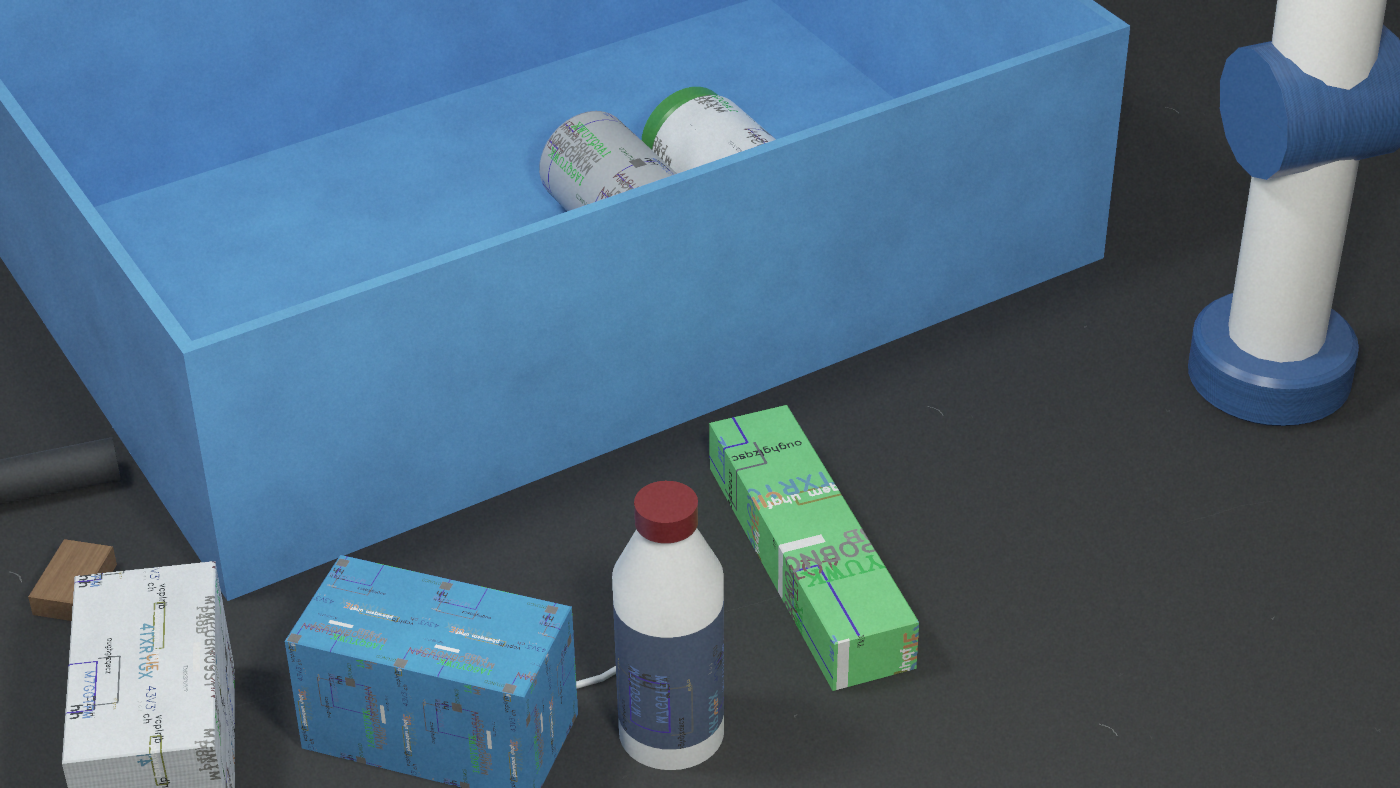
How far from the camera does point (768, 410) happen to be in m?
1.404

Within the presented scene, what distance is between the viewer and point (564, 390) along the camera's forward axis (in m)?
1.386

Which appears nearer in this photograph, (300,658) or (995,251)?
(300,658)

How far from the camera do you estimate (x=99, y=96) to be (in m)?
1.583

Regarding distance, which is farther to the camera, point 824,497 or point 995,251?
point 995,251

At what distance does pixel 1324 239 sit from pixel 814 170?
28.8 centimetres

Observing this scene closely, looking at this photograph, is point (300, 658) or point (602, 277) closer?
point (300, 658)

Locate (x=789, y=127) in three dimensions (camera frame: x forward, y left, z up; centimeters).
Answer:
(169.3, -6.1, 18.3)

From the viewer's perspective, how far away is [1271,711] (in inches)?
49.87

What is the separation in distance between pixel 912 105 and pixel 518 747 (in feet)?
1.471

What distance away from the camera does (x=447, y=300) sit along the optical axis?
1.303 metres

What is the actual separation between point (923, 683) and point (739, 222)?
0.929 feet

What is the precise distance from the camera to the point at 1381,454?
142.3cm

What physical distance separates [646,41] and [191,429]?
62.1 cm

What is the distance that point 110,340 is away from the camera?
1375 millimetres

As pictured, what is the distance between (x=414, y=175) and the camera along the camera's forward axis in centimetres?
165.1

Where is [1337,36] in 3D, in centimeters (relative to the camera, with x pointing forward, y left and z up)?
(130.0, -33.6, 18.8)
